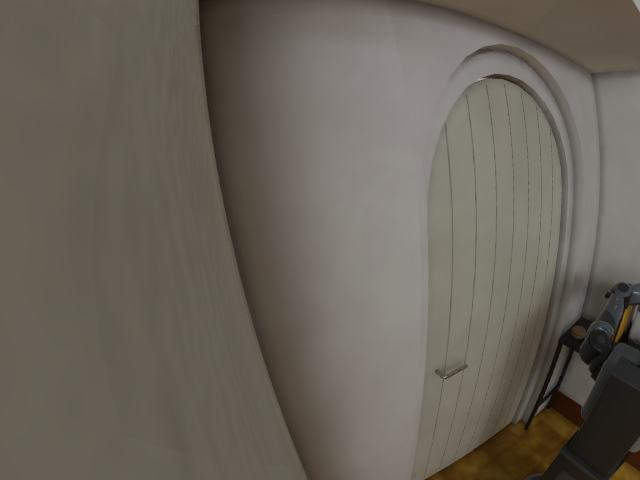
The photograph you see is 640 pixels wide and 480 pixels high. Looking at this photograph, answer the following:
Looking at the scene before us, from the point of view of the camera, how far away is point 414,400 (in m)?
0.819

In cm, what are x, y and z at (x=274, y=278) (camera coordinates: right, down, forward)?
(-9.2, 7.8, 57.8)

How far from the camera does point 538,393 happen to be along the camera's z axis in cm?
129.7

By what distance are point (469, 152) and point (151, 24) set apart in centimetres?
88.9

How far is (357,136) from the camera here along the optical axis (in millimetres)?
563

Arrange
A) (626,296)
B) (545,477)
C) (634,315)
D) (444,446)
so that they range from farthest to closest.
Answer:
(444,446) → (634,315) → (626,296) → (545,477)

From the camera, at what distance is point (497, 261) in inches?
36.12

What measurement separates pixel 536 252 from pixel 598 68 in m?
0.995

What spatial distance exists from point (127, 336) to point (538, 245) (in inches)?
53.84

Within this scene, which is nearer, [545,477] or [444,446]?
[545,477]

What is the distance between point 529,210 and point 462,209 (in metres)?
0.409

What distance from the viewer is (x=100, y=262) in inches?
1.30

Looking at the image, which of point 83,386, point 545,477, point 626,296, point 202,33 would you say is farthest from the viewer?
point 626,296

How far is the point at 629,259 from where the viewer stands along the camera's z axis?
0.881 meters

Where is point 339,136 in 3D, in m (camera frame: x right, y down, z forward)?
(0.039, -0.206, 0.552)

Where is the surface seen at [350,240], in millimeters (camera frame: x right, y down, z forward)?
(65, 1, 611)

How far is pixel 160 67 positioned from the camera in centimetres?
8.7

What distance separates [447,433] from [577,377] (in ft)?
3.492

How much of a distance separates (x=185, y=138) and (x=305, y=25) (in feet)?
1.656

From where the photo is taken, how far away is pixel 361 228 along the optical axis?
612 mm

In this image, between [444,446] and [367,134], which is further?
[444,446]

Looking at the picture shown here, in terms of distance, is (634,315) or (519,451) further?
(519,451)

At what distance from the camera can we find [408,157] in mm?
610
